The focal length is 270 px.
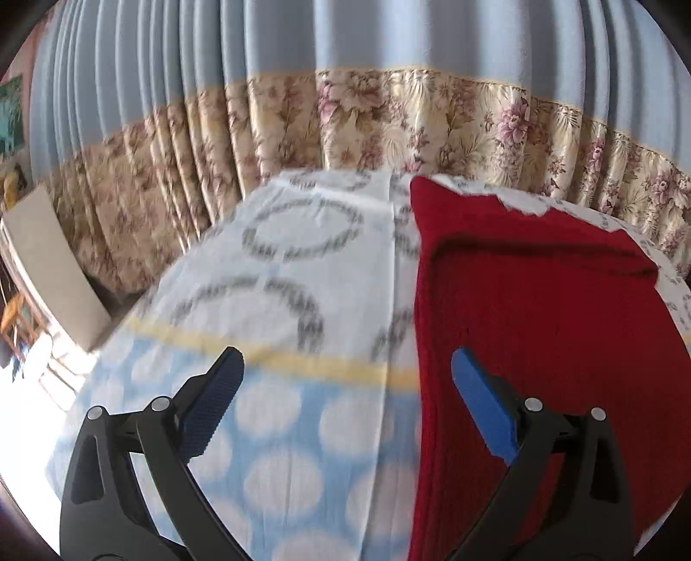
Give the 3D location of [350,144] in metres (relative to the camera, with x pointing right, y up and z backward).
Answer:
(0.014, 0.360, -0.667)

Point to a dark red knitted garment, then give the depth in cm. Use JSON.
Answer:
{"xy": [548, 310], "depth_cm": 20.3}

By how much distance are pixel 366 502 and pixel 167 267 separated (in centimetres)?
137.5

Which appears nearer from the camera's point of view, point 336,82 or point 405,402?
point 405,402

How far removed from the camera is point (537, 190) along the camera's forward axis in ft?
2.020

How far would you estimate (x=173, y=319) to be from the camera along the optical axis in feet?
0.736

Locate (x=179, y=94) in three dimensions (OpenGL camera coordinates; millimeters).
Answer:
(-525, 574, -569)

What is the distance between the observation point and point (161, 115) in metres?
0.600

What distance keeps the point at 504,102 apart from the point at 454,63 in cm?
15.2

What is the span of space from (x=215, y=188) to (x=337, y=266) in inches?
26.86

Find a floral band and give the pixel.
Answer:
[366,117]

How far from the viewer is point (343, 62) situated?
0.512 metres

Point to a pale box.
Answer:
[48,267]

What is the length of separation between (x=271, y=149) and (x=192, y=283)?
519 millimetres

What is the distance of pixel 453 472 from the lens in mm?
110

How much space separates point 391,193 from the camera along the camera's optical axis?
1.427 ft

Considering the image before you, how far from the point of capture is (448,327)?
7.81 inches

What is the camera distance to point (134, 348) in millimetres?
191

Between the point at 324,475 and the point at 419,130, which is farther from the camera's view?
the point at 419,130

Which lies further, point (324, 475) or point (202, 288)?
point (202, 288)
